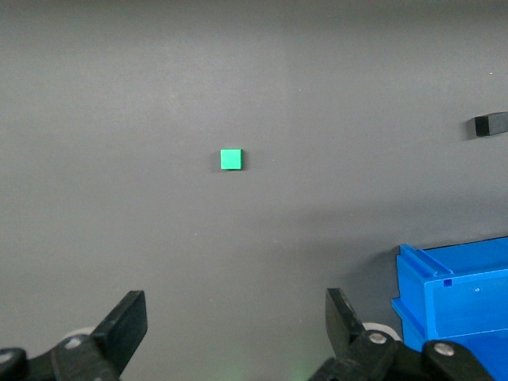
[request] If the gripper were to line up with the green cube, would it shift left or right? Reply in plain English.
[reply] From what I can see, left.
[request] In the wrist camera image, does the gripper need to move up or down to point straight at the green cube? Reply in plain English.
[reply] I'd say up.
